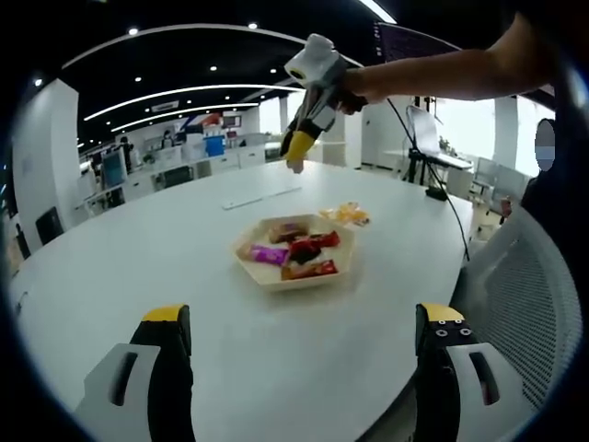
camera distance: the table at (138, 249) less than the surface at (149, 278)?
nope

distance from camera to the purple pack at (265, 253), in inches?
12.7 in

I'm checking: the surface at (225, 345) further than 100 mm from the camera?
yep

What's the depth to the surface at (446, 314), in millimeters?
78 mm

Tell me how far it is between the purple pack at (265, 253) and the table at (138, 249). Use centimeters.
35.3 cm

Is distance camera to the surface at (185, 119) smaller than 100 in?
nope

